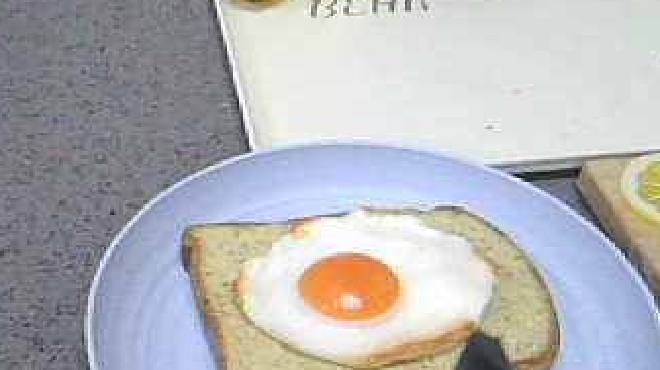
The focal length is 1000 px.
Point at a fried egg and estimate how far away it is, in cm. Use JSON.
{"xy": [364, 289], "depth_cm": 40.0}
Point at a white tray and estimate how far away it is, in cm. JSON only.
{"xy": [540, 66], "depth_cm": 59.0}
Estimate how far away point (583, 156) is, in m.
0.503
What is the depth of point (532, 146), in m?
0.530
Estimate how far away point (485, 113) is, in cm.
55.3
